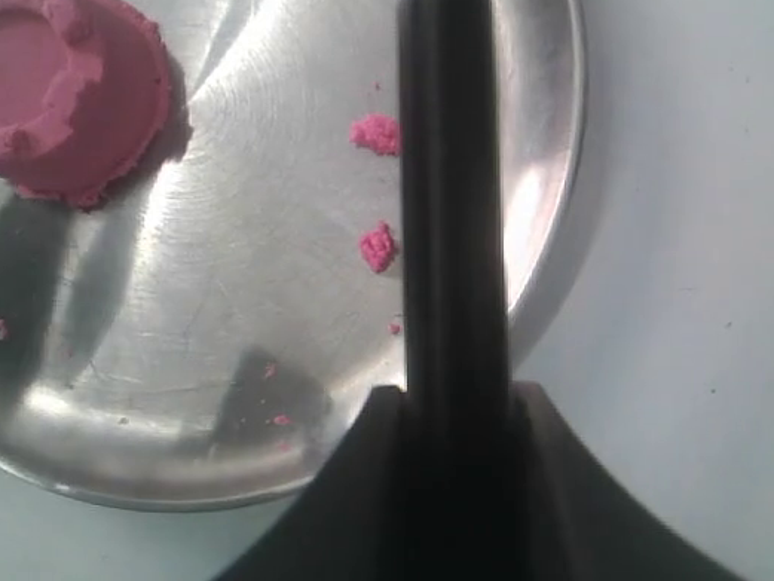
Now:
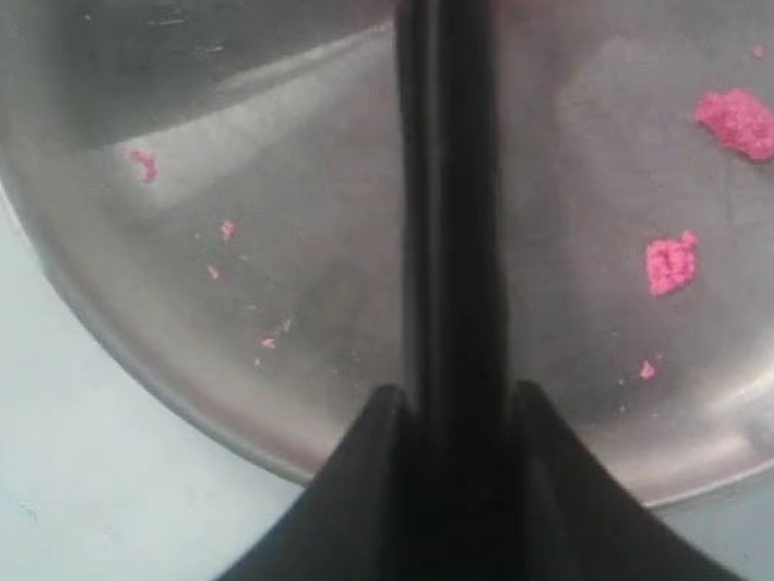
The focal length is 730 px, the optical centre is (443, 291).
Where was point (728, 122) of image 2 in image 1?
[367, 136]
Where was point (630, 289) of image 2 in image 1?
[357, 275]
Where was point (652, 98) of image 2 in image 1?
[319, 141]
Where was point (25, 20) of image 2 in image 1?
out of view
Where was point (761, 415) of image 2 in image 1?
hidden
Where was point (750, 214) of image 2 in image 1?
hidden
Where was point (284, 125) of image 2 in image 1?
[82, 257]
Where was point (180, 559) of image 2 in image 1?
out of view
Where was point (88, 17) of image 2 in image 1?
out of view
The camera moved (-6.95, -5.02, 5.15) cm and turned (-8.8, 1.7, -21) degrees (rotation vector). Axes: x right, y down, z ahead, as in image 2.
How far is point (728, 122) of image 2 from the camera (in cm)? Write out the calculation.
In image 1: (367, 136)
Lens distortion: small
Without the rotation = (367, 136) rotated by (8.8, -1.7, 21) degrees = (426, -6)
Disparity in x = 426 - 728 = -302 px
Pixels from centre = 426 - 443 = -17 px
Depth = (focal length * move right - pixels from centre * move ahead) / disparity = (730 * (-6.95) - (-17) * 5.15) / (-302) = (-5073.5 - (-87.55)) / (-302) = -4985.95 / (-302) = 16.5 cm
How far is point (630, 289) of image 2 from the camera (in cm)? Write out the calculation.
In image 1: (357, 275)
Lens distortion: small
Without the rotation = (357, 275) rotated by (8.8, -1.7, 21) degrees = (366, 129)
Disparity in x = 366 - 630 = -264 px
Pixels from centre = 366 - 443 = -77 px
Depth = (focal length * move right - pixels from centre * move ahead) / disparity = (730 * (-6.95) - (-77) * 5.15) / (-264) = (-5073.5 - (-396.55)) / (-264) = -4676.95 / (-264) = 17.7 cm
